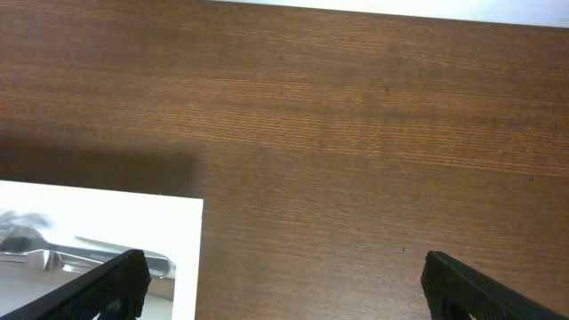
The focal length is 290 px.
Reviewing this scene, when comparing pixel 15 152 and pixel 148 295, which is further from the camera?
pixel 15 152

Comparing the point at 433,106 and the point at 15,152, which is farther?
the point at 15,152

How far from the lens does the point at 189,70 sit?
0.30 metres

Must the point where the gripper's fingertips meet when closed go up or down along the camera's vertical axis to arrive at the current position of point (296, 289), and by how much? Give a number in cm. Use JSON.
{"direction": "down", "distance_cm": 9.1}

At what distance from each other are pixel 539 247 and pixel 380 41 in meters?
0.25

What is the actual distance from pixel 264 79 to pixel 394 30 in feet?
0.47

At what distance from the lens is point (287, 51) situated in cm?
29.9

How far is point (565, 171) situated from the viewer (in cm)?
27.3

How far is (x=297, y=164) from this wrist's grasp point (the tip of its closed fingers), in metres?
0.20

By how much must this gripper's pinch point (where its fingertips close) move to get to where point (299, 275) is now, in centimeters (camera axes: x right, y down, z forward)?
(1.7, 7.8, 18.3)

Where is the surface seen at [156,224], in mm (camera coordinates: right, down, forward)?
(-126, 66, 287)

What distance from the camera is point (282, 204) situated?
0.937 feet

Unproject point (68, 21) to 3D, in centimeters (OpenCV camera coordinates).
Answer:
(-23.5, -15.2, 31.6)

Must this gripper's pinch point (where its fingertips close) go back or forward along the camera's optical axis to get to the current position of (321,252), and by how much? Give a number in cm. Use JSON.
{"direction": "forward", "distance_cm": 18.4}

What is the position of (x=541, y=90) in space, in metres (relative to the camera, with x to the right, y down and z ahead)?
(0.256, -0.068, 0.281)

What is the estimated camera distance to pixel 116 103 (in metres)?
0.30

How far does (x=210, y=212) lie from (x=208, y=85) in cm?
13.1

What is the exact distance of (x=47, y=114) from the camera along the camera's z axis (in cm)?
30.7

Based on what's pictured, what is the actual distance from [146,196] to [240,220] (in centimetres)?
9.1

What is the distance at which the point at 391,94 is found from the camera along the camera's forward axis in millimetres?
289

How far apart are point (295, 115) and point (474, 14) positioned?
0.20 meters

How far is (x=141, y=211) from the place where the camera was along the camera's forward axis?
0.24m

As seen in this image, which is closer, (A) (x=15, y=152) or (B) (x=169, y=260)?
(B) (x=169, y=260)

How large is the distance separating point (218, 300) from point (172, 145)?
161 mm

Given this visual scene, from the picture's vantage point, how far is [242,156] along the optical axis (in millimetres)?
292
